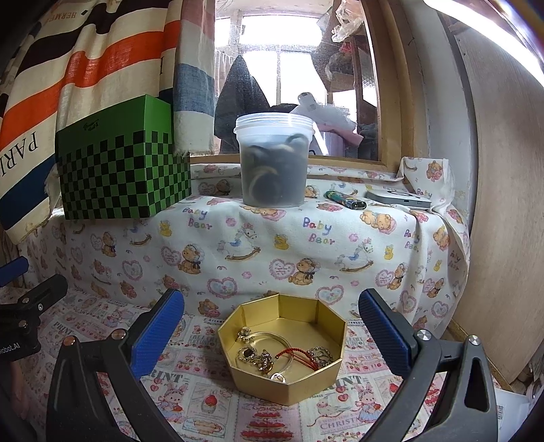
Query: Which of pixel 126,142 and pixel 117,278 is at the greater distance from the camera?
Result: pixel 117,278
Query: Which of the gold octagonal box @ 281,343 and pixel 324,288 is at the greater distance from the camera?
Result: pixel 324,288
Query: How far does pixel 280,131 lie from the point of view of this shot?
Result: 20.2 cm
Query: I want to know how far pixel 95,240 is from the camera.
Result: 22.1 cm
Query: What is the true 3D distance from pixel 95,240 to the gold octagonal box @ 281,343?
Result: 29.0 cm
